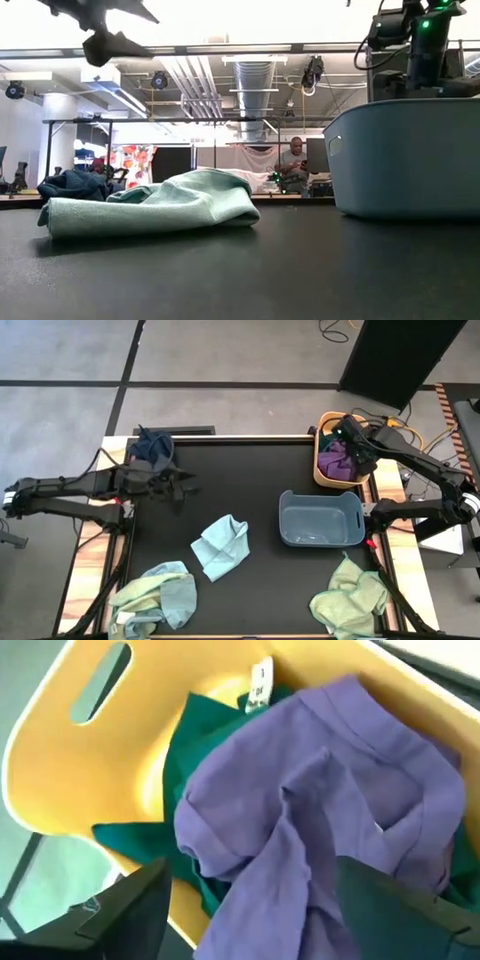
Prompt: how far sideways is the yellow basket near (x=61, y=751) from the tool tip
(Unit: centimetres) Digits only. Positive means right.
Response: -12.5

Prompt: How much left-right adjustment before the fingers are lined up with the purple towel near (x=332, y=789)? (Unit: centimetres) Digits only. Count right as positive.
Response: +3.6

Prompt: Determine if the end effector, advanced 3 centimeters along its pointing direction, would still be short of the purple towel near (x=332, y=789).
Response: yes

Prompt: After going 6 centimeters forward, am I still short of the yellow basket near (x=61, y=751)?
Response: yes

